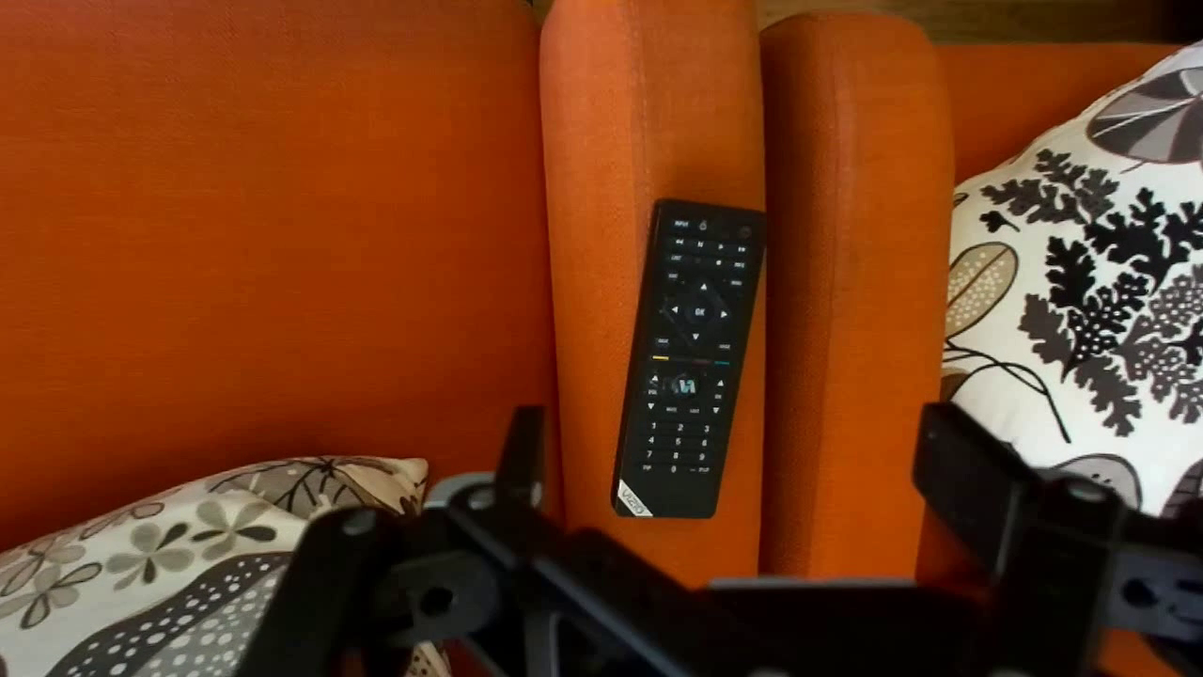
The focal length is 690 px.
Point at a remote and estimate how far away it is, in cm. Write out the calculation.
Pixel: (708, 238)
Opposite edges: (663, 516), (712, 206)
Span in the image = sqrt((712 - 663)^2 + (516 - 206)^2) = 314 px
Actual span ≈ 16.0 cm
Depth = focal length * actual span / span in the image = 690 * 16.0 / 314 = 35.2 cm
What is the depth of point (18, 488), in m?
0.480
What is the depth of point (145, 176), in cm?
45.4
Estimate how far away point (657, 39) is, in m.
0.322
